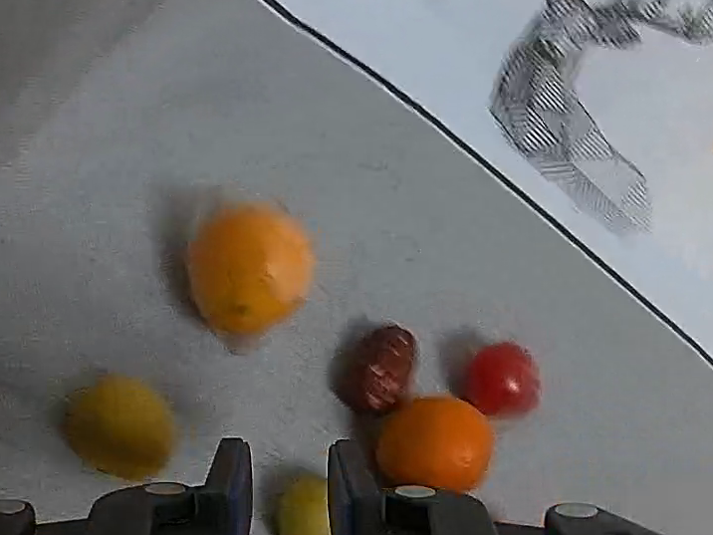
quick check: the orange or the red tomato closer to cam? The orange.
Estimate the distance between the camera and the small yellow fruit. It's about 21.0cm away.
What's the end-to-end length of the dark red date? Roughly 3.3cm at its longest.
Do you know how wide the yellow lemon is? It's about 3.2cm across.
